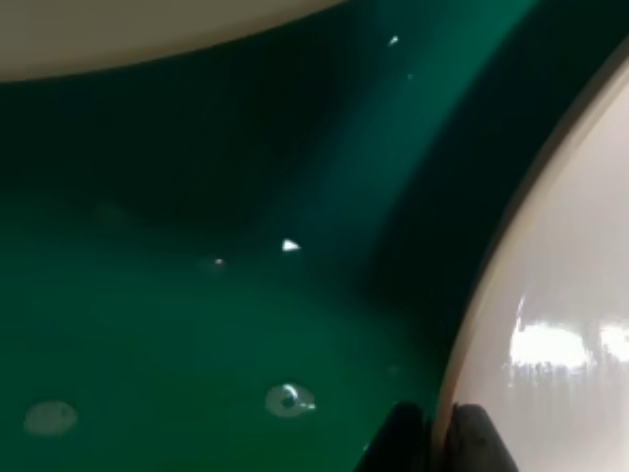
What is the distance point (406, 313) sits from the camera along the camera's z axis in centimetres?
10.6

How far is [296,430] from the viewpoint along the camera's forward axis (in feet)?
0.394

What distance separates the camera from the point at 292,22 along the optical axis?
0.081m

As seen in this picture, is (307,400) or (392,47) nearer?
(392,47)

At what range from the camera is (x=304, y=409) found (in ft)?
0.384

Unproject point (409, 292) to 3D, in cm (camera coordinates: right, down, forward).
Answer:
(1.4, 0.8, 10.4)

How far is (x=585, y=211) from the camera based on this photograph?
0.087m

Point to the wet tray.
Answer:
(73,254)

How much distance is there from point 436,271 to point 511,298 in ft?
0.044

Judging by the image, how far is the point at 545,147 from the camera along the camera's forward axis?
0.286ft

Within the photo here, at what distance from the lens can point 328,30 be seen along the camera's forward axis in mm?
82

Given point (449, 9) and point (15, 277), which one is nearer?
point (449, 9)

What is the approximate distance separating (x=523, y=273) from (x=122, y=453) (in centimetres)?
7.3

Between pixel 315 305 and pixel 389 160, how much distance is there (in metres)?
0.026

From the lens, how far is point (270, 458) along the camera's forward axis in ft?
0.405

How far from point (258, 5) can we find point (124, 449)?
0.260 feet

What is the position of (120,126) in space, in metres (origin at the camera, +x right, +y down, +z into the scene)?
(-0.023, -0.014, 0.089)
